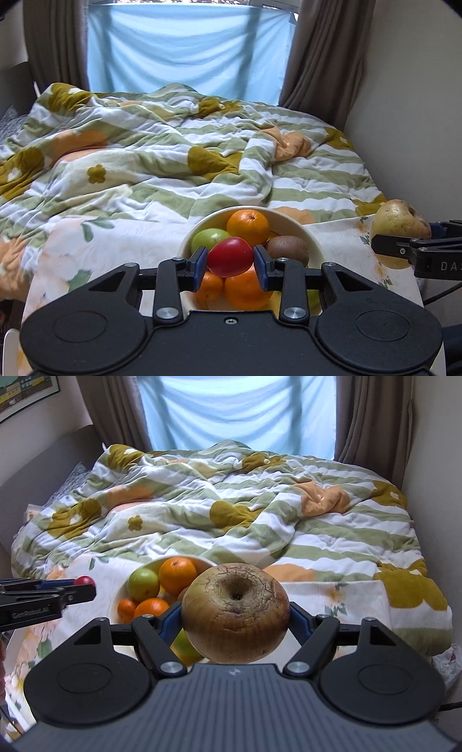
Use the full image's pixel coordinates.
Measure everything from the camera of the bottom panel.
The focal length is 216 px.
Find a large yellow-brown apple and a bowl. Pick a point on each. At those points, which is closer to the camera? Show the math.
Large yellow-brown apple: at (235, 613), depth ≈ 10.4 cm
Bowl: at (118, 599), depth ≈ 29.6 cm
Compare the depths: 10.4 < 29.6
Closer: large yellow-brown apple
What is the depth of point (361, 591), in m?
0.283
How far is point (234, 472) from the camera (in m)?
0.976
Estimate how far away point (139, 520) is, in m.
0.730
